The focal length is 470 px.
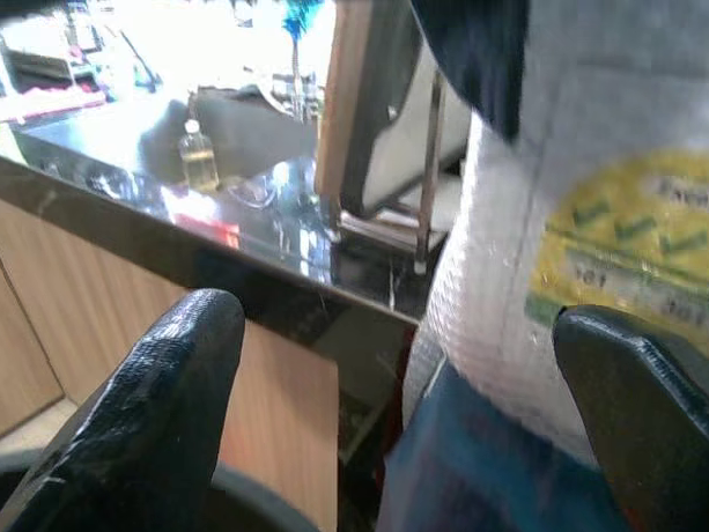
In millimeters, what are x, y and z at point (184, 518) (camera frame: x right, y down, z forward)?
(-25, 37, 68)

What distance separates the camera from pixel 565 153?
0.157 metres

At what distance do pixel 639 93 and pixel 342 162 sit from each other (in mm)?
292

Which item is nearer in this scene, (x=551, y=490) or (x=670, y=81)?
(x=670, y=81)

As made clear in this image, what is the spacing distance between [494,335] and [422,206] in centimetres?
24.6

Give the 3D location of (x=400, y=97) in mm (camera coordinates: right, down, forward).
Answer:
(35, -128, 355)

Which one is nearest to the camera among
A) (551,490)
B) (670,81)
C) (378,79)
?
(670,81)

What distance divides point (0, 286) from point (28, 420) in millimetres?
348

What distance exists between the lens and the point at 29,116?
100.4cm

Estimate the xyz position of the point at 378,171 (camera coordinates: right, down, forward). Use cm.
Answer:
(2.0, -7.7, 38.4)

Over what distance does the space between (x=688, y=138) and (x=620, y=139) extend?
0.018 metres

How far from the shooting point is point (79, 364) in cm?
111.7

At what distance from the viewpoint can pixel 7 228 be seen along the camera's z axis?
966 mm

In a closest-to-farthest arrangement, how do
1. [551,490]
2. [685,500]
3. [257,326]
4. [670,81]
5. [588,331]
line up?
[685,500]
[588,331]
[670,81]
[551,490]
[257,326]

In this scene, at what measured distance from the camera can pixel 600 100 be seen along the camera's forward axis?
14.3 cm

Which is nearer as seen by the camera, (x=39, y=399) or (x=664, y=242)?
(x=664, y=242)

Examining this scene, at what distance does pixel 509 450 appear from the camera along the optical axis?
25.5 centimetres

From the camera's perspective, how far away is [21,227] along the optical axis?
0.922 m

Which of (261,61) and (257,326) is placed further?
(261,61)

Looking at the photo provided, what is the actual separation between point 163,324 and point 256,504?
0.454ft

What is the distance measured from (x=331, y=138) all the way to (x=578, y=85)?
0.280 m

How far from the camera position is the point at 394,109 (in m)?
0.357

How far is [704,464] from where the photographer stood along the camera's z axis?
62 mm
